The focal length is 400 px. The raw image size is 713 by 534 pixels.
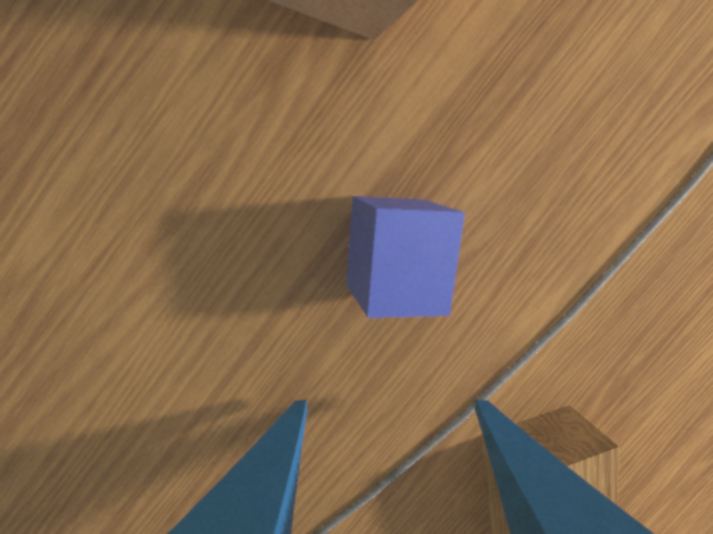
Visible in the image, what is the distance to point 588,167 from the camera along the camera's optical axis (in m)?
0.148

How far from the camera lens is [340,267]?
13.7cm

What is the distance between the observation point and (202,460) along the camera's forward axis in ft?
0.476

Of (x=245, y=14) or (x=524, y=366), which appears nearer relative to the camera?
(x=245, y=14)

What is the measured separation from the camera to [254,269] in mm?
130

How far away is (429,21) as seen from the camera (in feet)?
0.397

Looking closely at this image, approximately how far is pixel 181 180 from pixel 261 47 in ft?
0.143

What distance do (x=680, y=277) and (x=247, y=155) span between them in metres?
0.184

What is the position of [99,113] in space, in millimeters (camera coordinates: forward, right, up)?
(108, -69, 41)

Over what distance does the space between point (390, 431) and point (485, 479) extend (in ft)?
0.185

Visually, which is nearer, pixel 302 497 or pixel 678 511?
pixel 302 497

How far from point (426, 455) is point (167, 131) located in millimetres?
153

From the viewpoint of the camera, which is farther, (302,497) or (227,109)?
(302,497)

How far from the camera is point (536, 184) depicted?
0.476ft

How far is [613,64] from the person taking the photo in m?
0.139

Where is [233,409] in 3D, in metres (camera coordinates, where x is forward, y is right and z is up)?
(0.142, -0.043, -0.050)

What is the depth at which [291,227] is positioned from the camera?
0.423 ft

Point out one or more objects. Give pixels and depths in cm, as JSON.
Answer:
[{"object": "block", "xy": [403, 256], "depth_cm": 11.0}]
